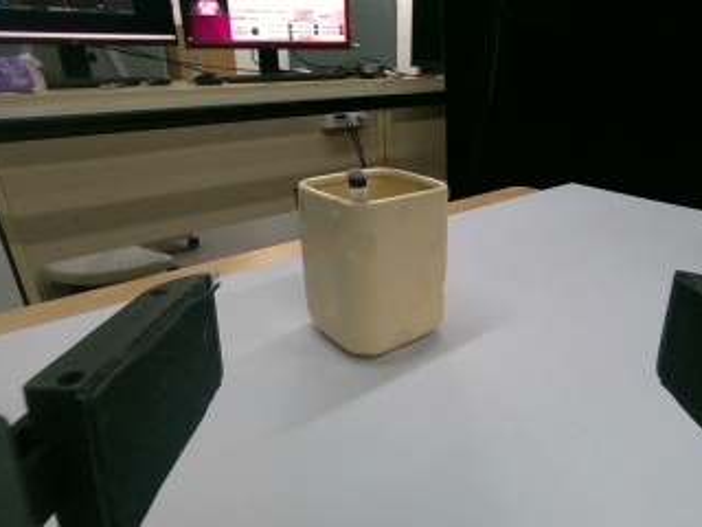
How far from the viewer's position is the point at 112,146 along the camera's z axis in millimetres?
1319

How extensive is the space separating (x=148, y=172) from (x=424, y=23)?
61.68 inches

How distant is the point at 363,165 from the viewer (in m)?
1.764

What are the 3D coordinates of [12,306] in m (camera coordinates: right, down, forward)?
(-0.867, 0.110, 1.283)

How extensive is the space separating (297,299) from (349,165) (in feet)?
4.545

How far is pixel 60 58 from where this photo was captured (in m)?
1.611

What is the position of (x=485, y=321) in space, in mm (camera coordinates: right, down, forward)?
(104, 45, 359)

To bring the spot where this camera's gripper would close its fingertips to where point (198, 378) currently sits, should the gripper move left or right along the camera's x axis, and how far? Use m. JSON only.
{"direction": "left", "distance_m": 0.046}

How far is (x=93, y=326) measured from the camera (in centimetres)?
38.5

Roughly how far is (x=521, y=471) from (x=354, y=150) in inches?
62.38

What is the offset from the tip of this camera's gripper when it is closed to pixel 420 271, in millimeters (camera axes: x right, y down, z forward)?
(27, -3, 198)

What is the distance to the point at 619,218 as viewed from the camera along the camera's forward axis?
569 millimetres

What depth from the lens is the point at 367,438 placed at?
10.00 inches

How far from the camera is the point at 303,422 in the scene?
10.55 inches

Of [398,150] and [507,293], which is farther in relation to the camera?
[398,150]

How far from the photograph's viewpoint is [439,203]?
30.0 centimetres

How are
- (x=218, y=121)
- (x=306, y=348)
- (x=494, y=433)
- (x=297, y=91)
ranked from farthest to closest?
(x=297, y=91) → (x=218, y=121) → (x=306, y=348) → (x=494, y=433)

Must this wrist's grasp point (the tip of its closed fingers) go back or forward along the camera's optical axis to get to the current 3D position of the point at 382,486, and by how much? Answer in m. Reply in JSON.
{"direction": "forward", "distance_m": 0.112}

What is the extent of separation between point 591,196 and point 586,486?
1.791ft

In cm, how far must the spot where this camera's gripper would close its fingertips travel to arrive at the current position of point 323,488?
15.3

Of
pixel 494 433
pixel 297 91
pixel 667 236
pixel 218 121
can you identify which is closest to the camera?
pixel 494 433

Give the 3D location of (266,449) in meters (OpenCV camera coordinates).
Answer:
(-0.043, 0.096, 0.251)

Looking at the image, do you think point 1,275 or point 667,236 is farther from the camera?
point 1,275

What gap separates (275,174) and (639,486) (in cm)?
149.4

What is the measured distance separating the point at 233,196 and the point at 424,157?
2.588 ft

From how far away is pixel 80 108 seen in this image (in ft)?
3.985

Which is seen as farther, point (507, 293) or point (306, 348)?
point (507, 293)
